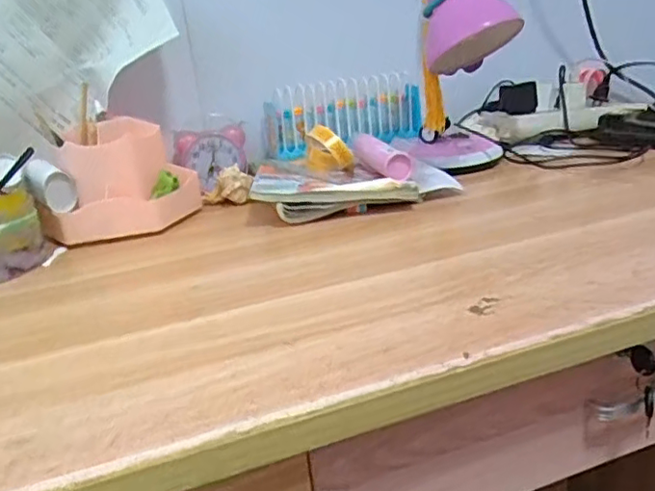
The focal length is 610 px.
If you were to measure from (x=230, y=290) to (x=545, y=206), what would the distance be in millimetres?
341

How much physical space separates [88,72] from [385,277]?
512mm

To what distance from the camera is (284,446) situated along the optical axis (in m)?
0.336

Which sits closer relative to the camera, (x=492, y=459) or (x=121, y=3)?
(x=492, y=459)

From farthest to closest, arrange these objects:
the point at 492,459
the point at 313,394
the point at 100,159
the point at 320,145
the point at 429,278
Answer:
the point at 320,145, the point at 100,159, the point at 429,278, the point at 492,459, the point at 313,394

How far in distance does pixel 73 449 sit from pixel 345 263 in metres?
0.280

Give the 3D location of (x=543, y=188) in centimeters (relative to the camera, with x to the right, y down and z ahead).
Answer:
(25.2, -6.7, 71.0)

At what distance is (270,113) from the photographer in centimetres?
85.8

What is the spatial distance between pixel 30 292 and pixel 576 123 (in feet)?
2.610

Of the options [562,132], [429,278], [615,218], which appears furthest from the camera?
[562,132]

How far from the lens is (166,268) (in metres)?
0.582

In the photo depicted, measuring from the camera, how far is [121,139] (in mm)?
673

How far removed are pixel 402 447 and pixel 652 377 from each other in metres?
0.189

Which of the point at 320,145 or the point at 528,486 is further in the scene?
the point at 320,145

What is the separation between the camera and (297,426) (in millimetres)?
333

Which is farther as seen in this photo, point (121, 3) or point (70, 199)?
point (121, 3)

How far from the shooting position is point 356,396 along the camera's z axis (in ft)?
1.127

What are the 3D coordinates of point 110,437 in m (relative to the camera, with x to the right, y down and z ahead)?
(-0.120, 0.106, 0.336)

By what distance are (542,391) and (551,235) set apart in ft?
0.559

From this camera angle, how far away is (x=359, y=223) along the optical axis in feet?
2.180

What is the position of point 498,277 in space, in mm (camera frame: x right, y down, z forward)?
(133, 25, 475)

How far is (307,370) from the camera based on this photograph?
15.02 inches

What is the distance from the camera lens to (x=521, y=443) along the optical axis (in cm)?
44.6
